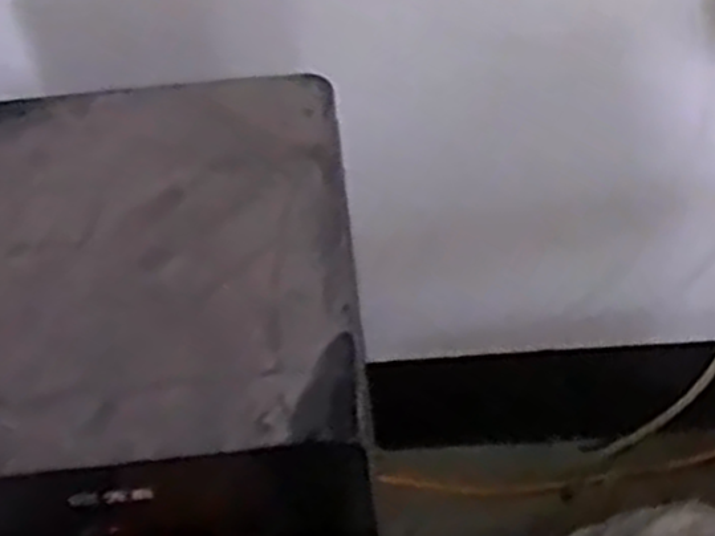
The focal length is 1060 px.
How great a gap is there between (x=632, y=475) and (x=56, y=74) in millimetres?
1039

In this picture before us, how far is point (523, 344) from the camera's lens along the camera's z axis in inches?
55.69

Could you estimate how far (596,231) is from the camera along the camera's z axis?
125.7 centimetres

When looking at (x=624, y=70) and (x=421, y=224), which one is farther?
(x=421, y=224)

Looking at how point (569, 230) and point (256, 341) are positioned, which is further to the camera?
point (569, 230)

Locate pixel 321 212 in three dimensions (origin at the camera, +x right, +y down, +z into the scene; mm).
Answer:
(-23, -37, 694)

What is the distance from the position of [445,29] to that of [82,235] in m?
0.491

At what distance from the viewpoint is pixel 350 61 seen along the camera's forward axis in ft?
3.447

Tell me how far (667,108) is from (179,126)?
586mm

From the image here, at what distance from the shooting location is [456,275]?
131.2cm

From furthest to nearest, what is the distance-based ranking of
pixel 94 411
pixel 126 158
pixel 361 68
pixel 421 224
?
1. pixel 421 224
2. pixel 361 68
3. pixel 126 158
4. pixel 94 411

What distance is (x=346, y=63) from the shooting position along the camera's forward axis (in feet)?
3.451

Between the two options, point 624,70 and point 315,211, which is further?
point 624,70

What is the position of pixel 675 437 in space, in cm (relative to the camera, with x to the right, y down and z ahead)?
(47.1, 24.7, 156.3)

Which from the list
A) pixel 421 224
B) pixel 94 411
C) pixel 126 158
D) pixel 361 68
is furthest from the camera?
pixel 421 224

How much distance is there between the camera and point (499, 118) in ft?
3.762

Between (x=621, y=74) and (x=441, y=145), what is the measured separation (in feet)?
0.694

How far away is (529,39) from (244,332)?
547 millimetres

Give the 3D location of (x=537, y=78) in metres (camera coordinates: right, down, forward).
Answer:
(0.191, -0.200, 1.099)

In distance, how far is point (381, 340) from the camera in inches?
54.14

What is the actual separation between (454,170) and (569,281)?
233 mm

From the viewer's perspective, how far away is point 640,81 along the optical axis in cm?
108.6

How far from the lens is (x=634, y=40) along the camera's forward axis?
1048 mm
